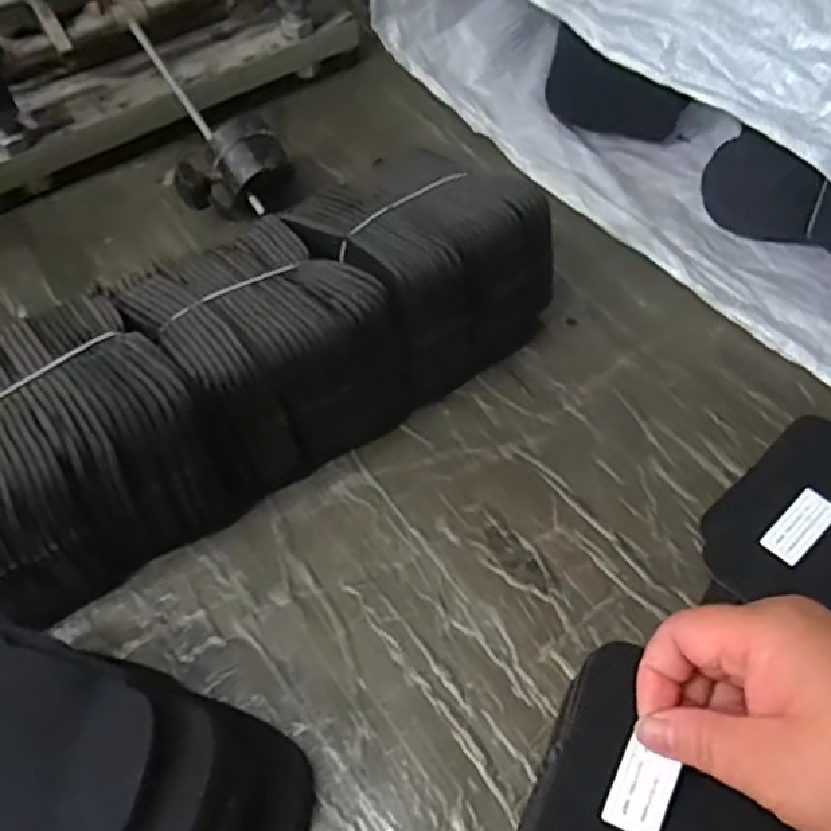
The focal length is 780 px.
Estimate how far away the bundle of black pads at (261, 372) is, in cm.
47.9
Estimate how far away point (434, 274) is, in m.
0.465
